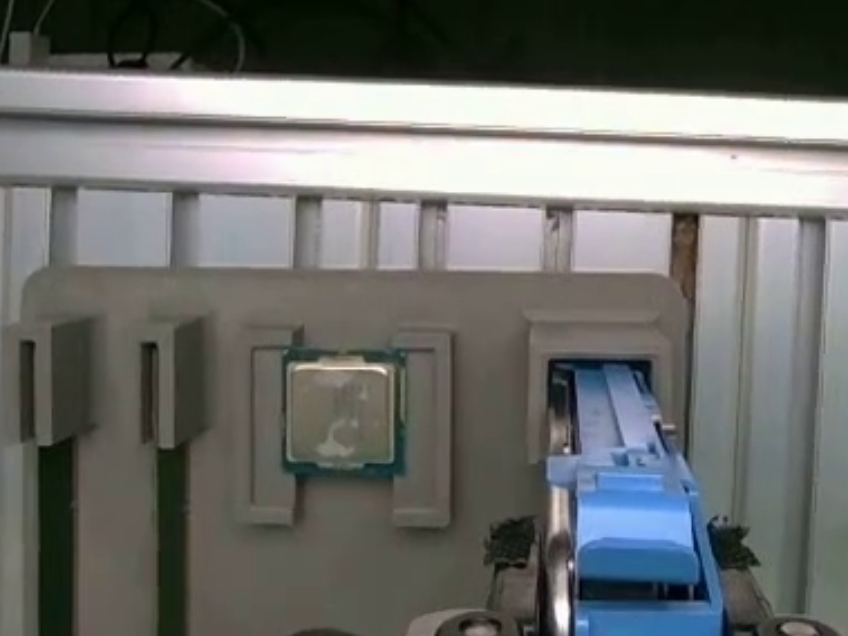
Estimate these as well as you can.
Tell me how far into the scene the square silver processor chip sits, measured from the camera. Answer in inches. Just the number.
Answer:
10.2
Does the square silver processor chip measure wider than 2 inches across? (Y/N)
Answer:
N
